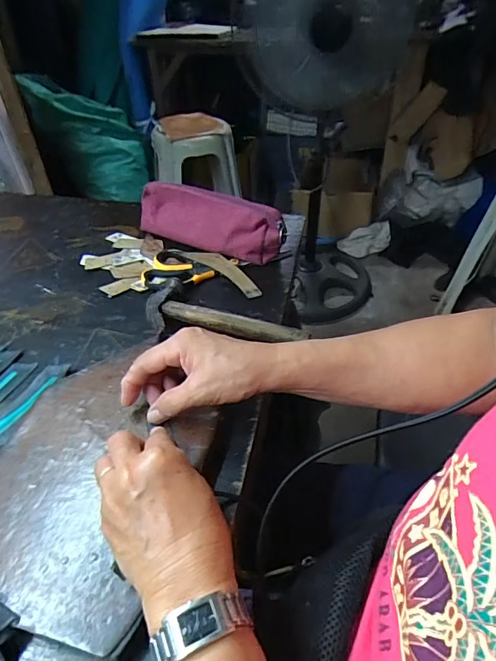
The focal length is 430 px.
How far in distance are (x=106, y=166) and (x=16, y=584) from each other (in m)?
1.823

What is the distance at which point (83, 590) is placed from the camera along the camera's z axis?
0.291 metres

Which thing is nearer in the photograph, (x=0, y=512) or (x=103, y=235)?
(x=0, y=512)

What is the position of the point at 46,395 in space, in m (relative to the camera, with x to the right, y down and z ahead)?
(-0.195, 0.063, 0.420)

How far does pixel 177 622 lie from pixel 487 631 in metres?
0.149

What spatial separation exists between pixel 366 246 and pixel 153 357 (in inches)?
63.68

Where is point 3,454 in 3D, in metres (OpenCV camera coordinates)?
(-0.210, 0.106, 0.372)

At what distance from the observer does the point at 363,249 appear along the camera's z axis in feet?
6.027

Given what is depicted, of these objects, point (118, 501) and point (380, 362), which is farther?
point (380, 362)

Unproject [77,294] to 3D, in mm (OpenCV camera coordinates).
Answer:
(-220, -46, 558)

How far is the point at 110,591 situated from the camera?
0.290m

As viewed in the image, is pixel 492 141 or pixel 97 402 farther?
pixel 492 141

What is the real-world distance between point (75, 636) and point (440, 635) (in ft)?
0.712

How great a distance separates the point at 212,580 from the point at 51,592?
124 millimetres

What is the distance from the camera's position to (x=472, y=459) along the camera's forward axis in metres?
0.220

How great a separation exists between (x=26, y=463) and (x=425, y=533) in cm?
31.0

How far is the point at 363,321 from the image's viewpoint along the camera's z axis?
1.565m

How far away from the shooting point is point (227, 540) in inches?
10.74

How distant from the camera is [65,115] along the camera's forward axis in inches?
67.71

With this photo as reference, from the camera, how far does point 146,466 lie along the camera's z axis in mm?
274

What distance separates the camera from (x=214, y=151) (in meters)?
1.523

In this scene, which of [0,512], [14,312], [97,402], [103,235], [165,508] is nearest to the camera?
[165,508]

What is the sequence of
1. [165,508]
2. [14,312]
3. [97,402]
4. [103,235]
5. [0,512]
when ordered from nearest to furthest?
1. [165,508]
2. [0,512]
3. [97,402]
4. [14,312]
5. [103,235]
